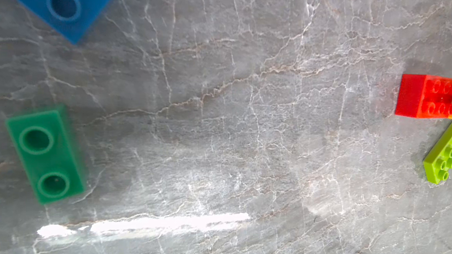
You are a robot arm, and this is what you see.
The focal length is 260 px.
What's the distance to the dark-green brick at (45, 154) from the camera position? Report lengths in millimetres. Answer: 92
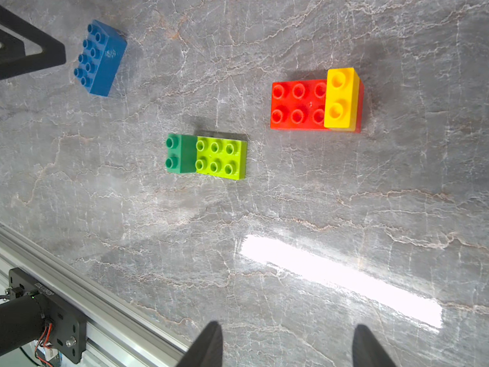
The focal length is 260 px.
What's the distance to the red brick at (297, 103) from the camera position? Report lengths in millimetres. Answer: 184
